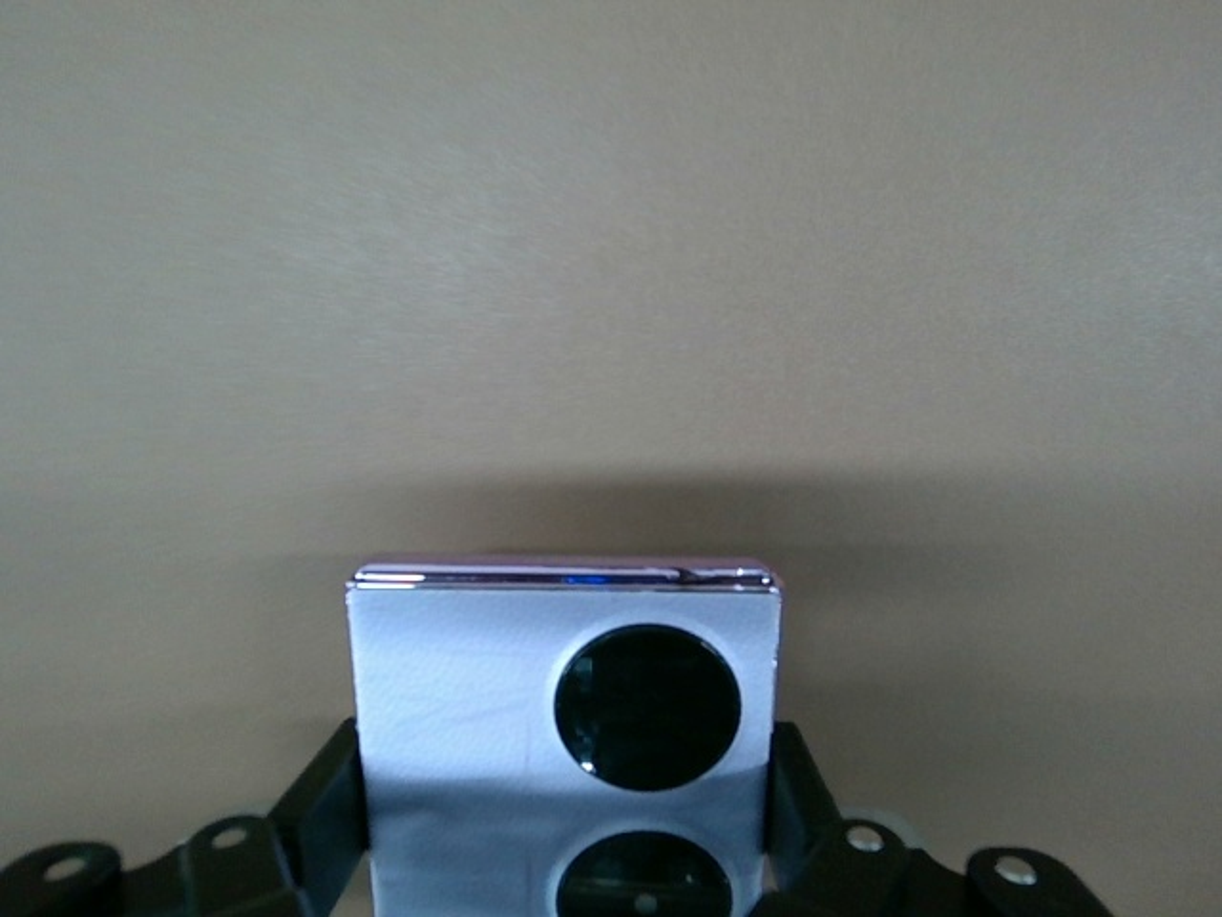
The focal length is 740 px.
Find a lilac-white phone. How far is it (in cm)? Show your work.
Position in the image: (566, 736)
Endpoints: (359, 737), (768, 737)
Size in pixels = 768 − 359 = 409 px
True size ≈ 7.0 cm
Distance from the camera = focal length × true size / size in pixels = 740 × 7.0 / 409 = 12.7 cm
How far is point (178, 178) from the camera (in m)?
0.17
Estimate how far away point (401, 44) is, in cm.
16.5
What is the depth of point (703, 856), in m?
0.13
